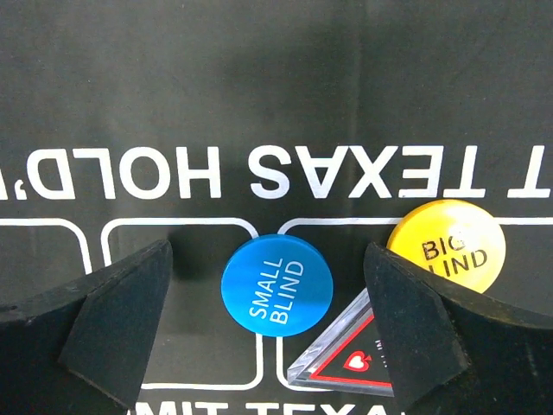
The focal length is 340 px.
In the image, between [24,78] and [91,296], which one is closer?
[91,296]

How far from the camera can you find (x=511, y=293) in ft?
0.509

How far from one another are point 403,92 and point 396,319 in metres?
0.084

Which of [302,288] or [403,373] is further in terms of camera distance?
[302,288]

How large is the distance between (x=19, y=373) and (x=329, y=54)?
128 mm

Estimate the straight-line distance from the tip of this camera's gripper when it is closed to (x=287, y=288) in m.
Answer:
0.019

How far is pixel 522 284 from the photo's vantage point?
0.504 ft

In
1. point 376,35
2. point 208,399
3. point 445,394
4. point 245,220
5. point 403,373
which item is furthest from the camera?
point 208,399

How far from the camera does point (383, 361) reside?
0.167 meters

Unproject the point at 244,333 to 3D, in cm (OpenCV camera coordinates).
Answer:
(-1.4, 6.2, 16.5)

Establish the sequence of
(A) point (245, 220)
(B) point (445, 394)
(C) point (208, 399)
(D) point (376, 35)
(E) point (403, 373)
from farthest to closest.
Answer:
(C) point (208, 399), (A) point (245, 220), (D) point (376, 35), (E) point (403, 373), (B) point (445, 394)

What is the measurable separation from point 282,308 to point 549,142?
0.427ft

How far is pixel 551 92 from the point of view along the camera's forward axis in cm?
12.9

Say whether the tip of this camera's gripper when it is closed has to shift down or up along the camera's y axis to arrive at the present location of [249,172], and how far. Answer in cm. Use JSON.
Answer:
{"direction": "up", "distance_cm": 3.3}

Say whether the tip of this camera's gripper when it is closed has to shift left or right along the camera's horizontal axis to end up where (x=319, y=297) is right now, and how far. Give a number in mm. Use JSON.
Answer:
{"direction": "right", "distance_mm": 23}

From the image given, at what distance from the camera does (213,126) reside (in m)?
0.136

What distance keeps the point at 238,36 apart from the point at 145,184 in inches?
2.75

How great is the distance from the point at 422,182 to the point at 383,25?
0.206ft

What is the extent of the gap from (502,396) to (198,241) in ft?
0.387

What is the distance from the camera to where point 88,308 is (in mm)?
81

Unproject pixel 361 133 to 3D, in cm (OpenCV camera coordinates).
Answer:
(3.5, -2.9, 13.5)

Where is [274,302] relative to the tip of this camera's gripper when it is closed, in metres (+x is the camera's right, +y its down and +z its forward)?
(0.003, 0.024, 0.003)

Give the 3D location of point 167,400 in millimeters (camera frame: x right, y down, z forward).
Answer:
(-57, 103, 179)

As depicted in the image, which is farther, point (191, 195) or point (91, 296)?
point (191, 195)

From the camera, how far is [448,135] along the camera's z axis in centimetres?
13.5

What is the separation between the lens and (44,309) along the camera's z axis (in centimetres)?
7.2

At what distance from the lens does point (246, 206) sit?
0.477ft
